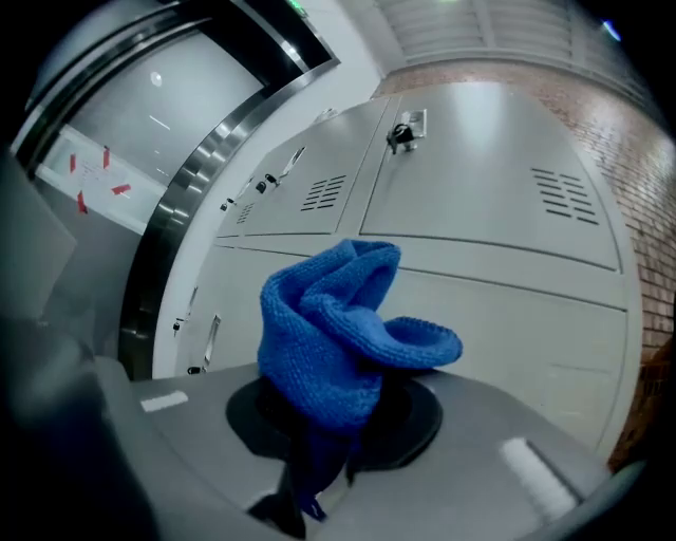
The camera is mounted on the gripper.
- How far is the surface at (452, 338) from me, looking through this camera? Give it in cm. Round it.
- Approximately 6 centimeters
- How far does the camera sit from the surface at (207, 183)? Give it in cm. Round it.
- Approximately 48 centimeters
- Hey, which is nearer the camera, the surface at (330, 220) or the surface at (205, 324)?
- The surface at (330, 220)
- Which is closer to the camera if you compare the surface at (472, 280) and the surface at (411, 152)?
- The surface at (472, 280)
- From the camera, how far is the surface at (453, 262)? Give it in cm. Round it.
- Approximately 11 centimeters
